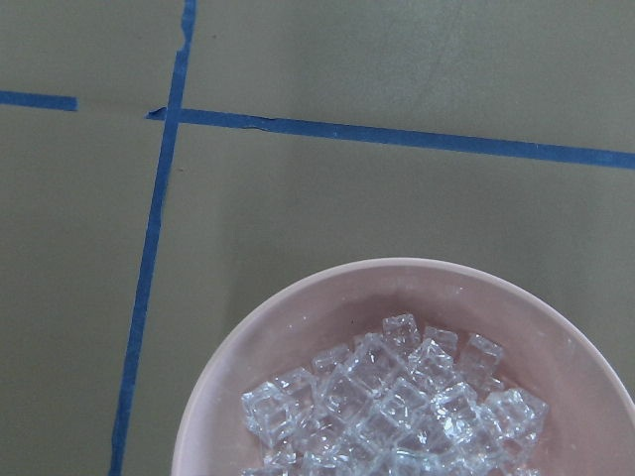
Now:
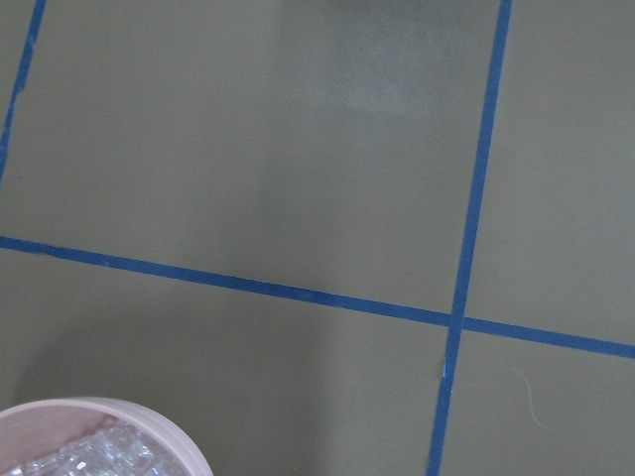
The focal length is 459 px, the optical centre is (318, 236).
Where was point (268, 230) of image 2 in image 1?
[547, 78]
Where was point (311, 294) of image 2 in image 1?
[612, 154]
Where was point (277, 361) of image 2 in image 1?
[574, 242]
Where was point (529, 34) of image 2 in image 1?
out of view
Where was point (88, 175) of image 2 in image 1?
[306, 25]
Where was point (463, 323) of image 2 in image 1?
out of view
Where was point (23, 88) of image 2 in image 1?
out of view
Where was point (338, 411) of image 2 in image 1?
out of view
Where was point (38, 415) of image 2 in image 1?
[332, 292]
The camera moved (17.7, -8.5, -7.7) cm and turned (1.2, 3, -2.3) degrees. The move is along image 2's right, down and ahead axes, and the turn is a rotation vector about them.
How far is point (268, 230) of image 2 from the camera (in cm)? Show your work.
Match in image 1: (547, 78)
Lens distortion: small
Corrected for the turn = (547, 78) rotated by (-1.2, -3, 2.3) degrees = (522, 101)
Shift in x = 522 - 268 = 254 px
Pixels from centre = 522 - 318 = 204 px
Depth = (focal length · move right - pixels from centre · move ahead) / shift = (459 · 17.7 - 204 · (-7.7)) / 254 = (8124.3 - (-1570.8)) / 254 = 9695.1 / 254 = 38.2 cm
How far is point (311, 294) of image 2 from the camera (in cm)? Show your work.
Match in image 1: (612, 154)
Lens distortion: small
Corrected for the turn = (612, 154) rotated by (-1.2, -3, 2.3) degrees = (581, 177)
Shift in x = 581 - 311 = 270 px
Pixels from centre = 581 - 318 = 263 px
Depth = (focal length · move right - pixels from centre · move ahead) / shift = (459 · 17.7 - 263 · (-7.7)) / 270 = (8124.3 - (-2025.1)) / 270 = 10149.4 / 270 = 37.6 cm
